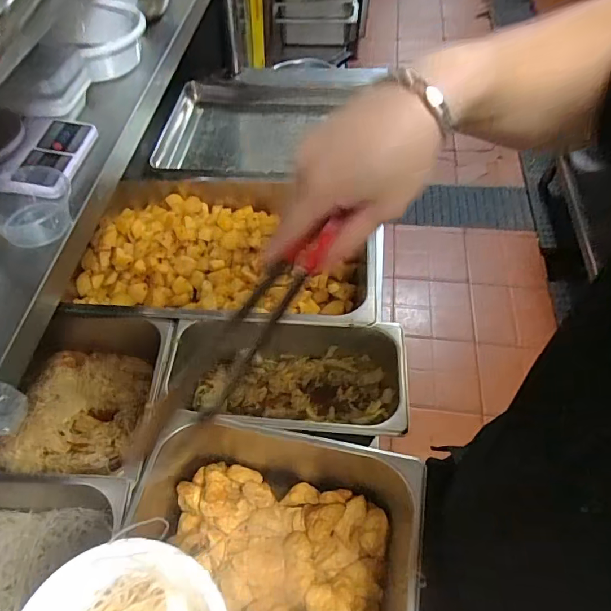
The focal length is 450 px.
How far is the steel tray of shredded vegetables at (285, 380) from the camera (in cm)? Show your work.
Endpoints: (189, 404), (408, 410)
Physical size ≈ 30.9 cm
Apparent size = √((408 − 189)² + (410 − 404)²) = 219 px
Depth = focal length × physical size ÷ apparent size = 450 × 30.9 ÷ 219 = 63.5 cm
